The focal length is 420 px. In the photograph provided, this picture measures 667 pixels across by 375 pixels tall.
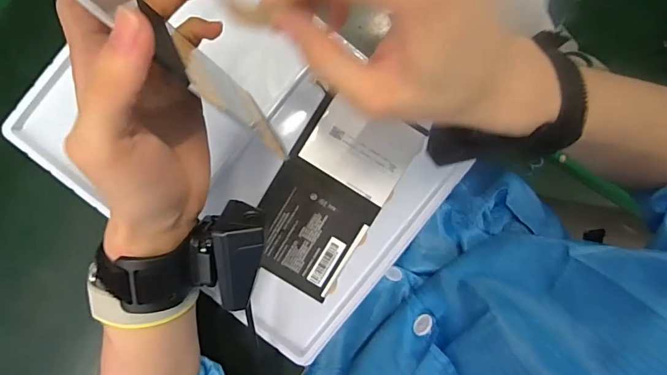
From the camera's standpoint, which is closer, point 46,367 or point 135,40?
point 135,40

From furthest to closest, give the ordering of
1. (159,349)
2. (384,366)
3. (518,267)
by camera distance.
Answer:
(384,366) > (518,267) > (159,349)

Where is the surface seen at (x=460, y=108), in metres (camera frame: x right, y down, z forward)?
(0.063, -0.039, 0.205)

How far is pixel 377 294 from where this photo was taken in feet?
1.501

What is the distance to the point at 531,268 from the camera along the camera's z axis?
12.64 inches

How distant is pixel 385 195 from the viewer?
358mm

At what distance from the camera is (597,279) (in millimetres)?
274

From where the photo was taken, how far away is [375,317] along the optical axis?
1.466 ft

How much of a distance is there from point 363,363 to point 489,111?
27.5 centimetres

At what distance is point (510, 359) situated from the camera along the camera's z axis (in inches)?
10.09

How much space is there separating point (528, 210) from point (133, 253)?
0.394 metres

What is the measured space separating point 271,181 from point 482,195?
0.221 metres

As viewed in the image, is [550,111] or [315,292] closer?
[550,111]

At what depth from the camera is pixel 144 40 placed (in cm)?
15.5

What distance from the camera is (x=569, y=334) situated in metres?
0.262

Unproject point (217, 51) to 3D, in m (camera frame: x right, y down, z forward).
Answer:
(-0.094, -0.111, 0.339)

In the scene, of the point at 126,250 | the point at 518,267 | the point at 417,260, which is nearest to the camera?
the point at 126,250

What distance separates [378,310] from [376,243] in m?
0.122

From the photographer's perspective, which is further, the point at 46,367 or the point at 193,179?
the point at 46,367

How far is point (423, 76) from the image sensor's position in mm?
187

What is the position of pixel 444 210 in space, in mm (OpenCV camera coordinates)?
(122, 25, 455)

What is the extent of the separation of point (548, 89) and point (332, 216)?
193 millimetres

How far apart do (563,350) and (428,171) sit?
168 mm
